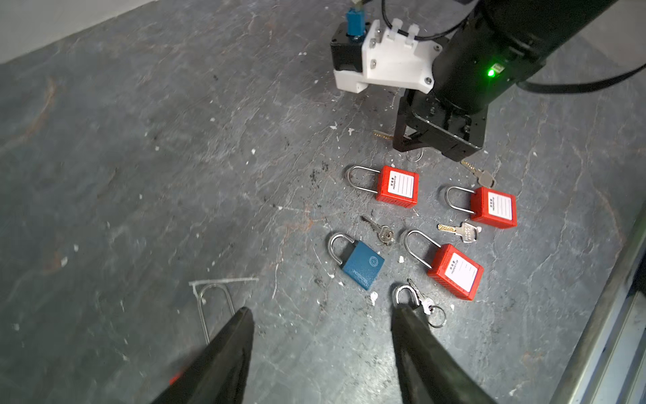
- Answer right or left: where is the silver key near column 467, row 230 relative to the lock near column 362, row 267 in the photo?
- Right
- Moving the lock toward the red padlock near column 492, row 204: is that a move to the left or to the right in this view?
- Right
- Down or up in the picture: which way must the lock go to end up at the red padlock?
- Up
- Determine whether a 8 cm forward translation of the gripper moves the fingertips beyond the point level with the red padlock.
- No
